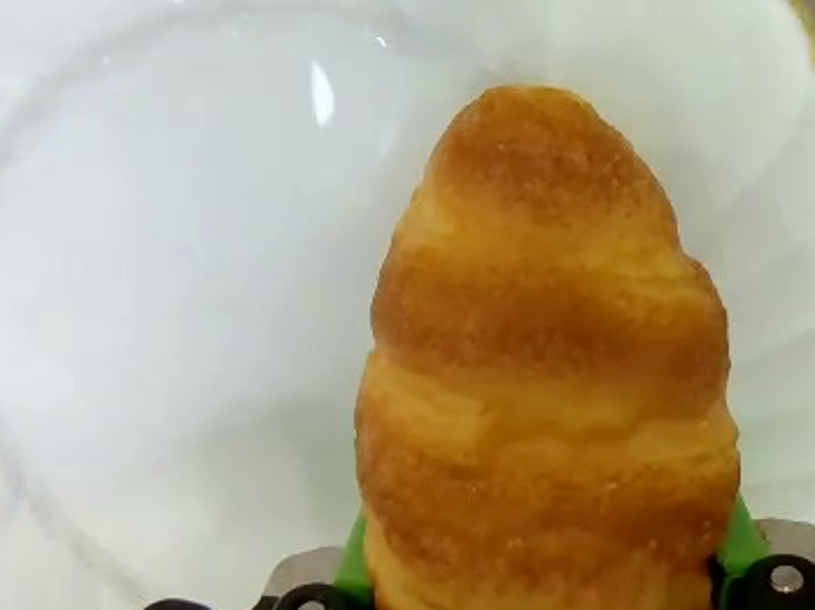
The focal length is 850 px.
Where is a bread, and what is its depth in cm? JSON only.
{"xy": [548, 438], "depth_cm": 9.7}
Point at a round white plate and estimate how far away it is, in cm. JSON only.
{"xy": [140, 84], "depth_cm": 13.1}
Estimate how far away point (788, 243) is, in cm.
13.9
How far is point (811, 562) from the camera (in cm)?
10.1
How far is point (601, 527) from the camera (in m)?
0.096
